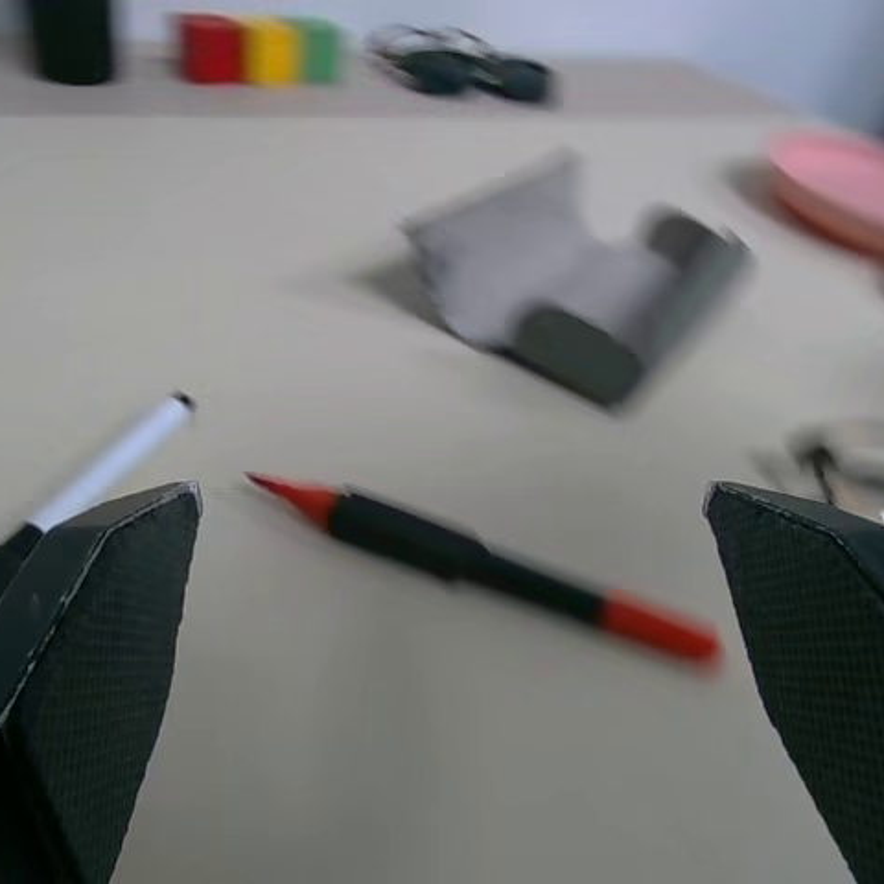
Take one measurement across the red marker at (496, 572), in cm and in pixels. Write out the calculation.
Physical size: about 14.0 cm
Edge pixels: (251, 479), (716, 655)
Size in the image = sqrt((716 - 251)^2 + (655 - 479)^2) = 497 px
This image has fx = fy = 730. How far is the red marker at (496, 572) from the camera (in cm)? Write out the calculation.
Depth = focal length * physical size / size in the image = 730 * 14.0 / 497 = 20.6 cm
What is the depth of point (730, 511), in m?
0.10
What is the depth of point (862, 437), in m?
0.30
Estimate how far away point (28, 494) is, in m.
0.21
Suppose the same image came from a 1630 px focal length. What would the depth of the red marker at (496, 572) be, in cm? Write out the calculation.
Depth = focal length * physical size / size in the image = 1630 * 14.0 / 497 = 45.9 cm
